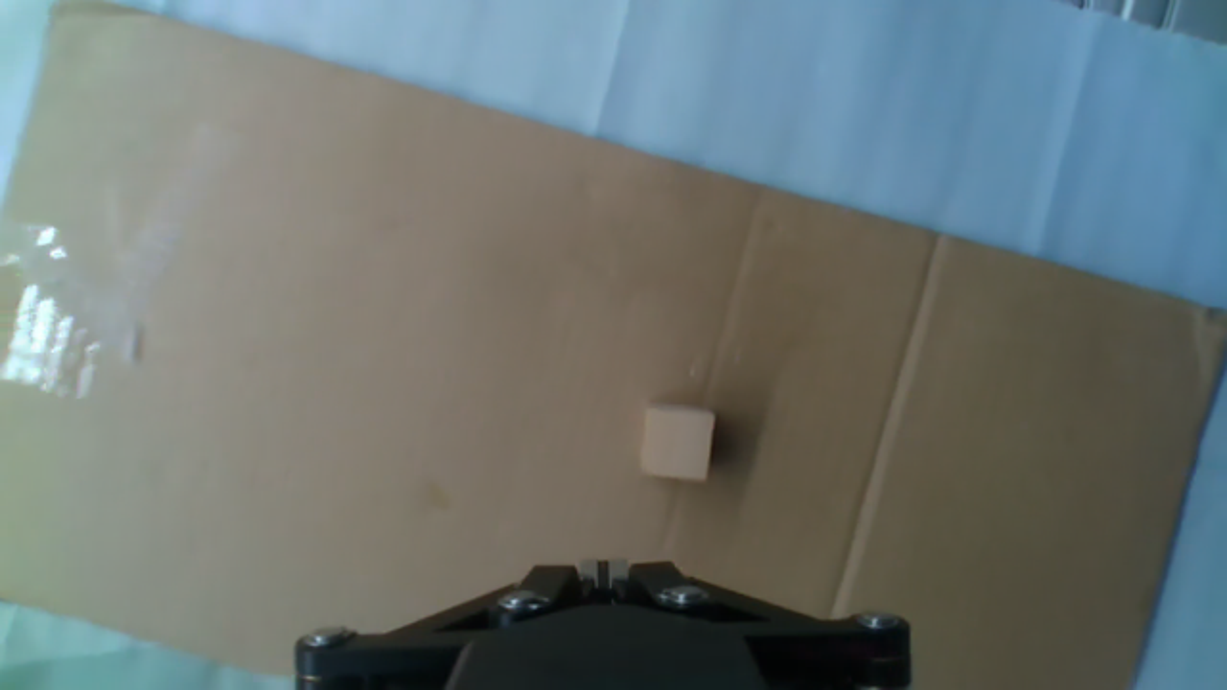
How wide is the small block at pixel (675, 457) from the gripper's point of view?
3.0 centimetres
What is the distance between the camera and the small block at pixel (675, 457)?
38.9 centimetres
